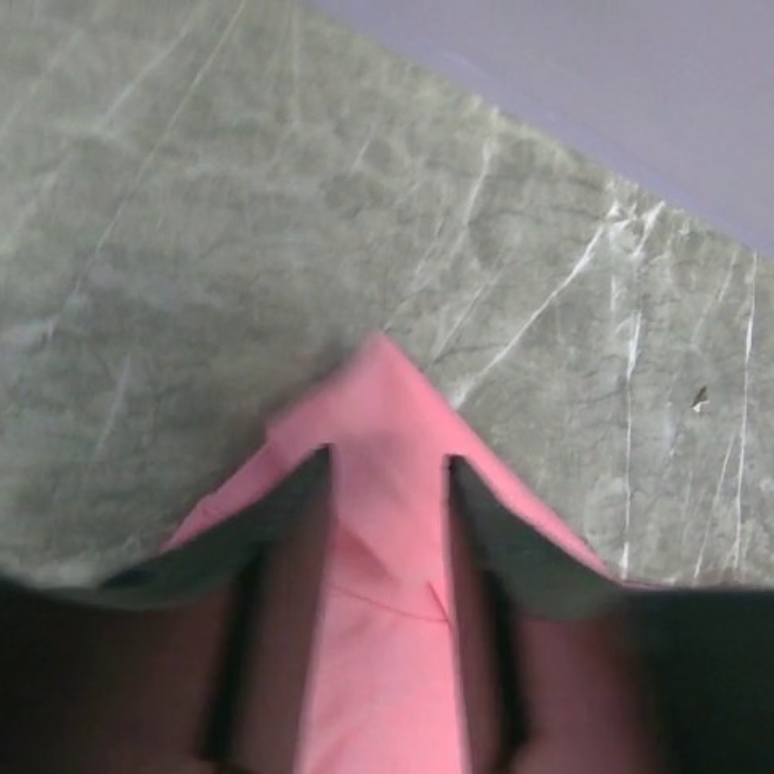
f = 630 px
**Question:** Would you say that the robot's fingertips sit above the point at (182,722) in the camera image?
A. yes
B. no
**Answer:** A

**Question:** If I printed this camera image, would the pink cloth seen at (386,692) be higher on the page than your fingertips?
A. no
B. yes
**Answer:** A

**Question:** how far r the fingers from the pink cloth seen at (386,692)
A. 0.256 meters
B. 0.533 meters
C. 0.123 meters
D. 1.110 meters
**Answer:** C

